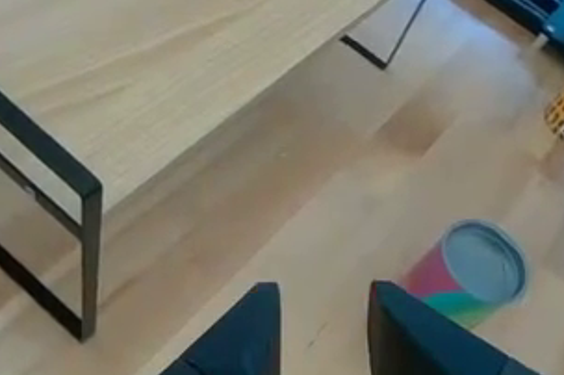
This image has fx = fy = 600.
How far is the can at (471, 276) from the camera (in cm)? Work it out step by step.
Actual size ≈ 5.7 cm
Opposite edges: (437, 244), (502, 305)
Size in the image = √((502 - 437)² + (305 - 244)²) = 89 px
Depth = focal length × actual size / size in the image = 600 × 5.7 / 89 = 38.4 cm
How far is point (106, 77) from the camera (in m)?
0.320
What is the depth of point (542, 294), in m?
0.509
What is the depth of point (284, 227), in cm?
47.9
